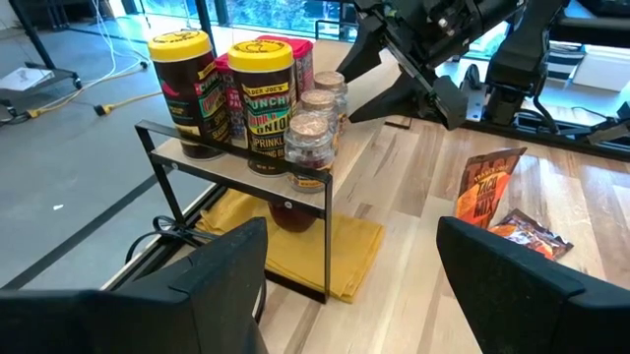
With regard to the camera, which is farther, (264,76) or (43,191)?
(43,191)

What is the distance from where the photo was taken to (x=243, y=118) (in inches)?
11.08

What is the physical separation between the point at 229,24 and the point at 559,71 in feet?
10.426

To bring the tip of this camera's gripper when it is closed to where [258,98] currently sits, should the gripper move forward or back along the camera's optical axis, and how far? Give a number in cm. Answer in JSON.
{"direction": "forward", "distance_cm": 14.3}

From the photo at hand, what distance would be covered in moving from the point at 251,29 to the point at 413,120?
3.288 m

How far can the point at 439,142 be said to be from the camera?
0.592 metres

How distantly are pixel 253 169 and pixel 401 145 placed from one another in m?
0.359

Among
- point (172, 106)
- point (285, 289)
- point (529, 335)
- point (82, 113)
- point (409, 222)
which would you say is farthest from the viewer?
point (82, 113)

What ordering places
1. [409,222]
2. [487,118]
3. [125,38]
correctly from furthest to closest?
[125,38] → [487,118] → [409,222]

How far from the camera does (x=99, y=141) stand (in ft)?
6.610

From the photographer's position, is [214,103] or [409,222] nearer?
[214,103]

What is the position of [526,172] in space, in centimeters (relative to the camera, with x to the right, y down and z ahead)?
(34.5, -1.3, 52.3)

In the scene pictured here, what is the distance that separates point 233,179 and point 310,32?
132.74 inches

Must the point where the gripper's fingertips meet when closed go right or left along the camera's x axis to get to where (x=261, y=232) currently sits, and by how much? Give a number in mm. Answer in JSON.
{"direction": "left", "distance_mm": 27}

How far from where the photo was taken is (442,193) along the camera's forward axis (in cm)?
48.7

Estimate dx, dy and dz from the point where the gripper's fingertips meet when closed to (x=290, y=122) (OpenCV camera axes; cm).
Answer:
(-3.2, -6.5, 14.4)

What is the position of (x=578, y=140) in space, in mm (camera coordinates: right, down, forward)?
(466, -72, 563)

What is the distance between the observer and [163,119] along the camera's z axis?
2.216m

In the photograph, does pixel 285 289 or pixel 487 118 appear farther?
pixel 487 118

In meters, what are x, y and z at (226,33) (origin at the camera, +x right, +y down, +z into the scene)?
(-0.953, -1.535, 3.314)

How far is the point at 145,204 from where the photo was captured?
1592mm

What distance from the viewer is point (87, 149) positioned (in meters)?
1.940

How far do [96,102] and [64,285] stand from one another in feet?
5.518

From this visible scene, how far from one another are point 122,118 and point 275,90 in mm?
2419

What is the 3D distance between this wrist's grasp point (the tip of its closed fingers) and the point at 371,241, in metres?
0.310

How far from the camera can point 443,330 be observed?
1.084 feet

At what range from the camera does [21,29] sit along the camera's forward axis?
3421 mm
